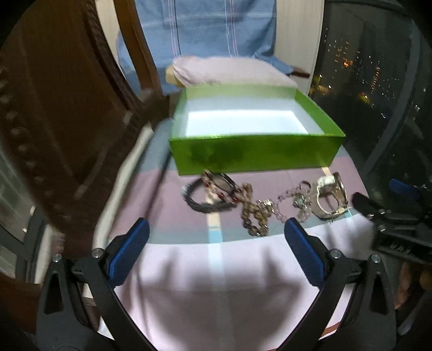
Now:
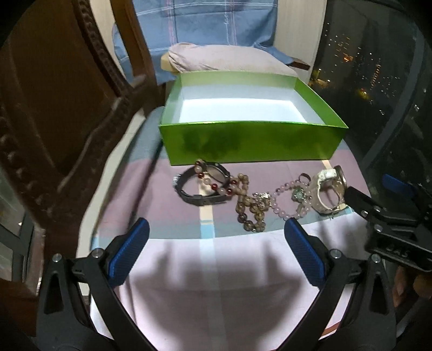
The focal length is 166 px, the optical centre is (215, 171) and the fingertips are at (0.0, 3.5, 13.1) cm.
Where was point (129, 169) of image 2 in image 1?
[140, 179]
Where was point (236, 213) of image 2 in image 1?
[241, 219]
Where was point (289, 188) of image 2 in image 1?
[290, 195]
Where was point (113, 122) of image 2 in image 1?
[125, 136]
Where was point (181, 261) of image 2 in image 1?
[190, 265]
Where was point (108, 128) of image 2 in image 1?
[120, 141]
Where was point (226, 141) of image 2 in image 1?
[230, 153]
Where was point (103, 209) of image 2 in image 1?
[116, 217]
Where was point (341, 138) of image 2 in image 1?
[339, 145]
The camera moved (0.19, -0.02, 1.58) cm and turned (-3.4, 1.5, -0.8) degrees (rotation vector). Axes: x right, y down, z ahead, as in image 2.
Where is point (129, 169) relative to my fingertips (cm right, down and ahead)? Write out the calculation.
Same point in image 1: (140, 179)
Lens distortion: small
Corrected for the turn = (140, 179) rotated by (3.4, -1.5, 0.8) degrees = (135, 168)
Disparity in x = 135 - 129 = 6 px, too small to triangulate
Depth by eye ≈ 20.0 cm
Right of the camera ≈ -11.6 cm
Down from the camera ≈ -0.2 cm
From the fingertips = (right, down, depth) - fingertips = (-11.6, -0.2, 20.0) - (0.0, 3.5, 13.1) = (-11.6, -3.7, 6.9) cm
Between the fingers? no
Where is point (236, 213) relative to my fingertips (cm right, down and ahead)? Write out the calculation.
Same point in image 1: (241, 219)
Lens distortion: small
Corrected for the turn = (241, 219) rotated by (3.4, -1.5, 0.8) degrees = (236, 209)
Disparity in y = 209 - 213 = -4 px, too small to triangulate
Depth by eye ≈ 19.2 cm
Right of the camera = (x - centre x) × depth / focal length = (236 - 215) × 19.2 / 166 = 2.4 cm
Down from the camera = (y - centre y) × depth / focal length = (213 - 171) × 19.2 / 166 = 4.9 cm
From the fingertips = (right, down, depth) - fingertips = (2.4, 4.9, 19.2) - (0.0, 3.5, 13.1) = (2.4, 1.4, 6.1) cm
Between the fingers? no
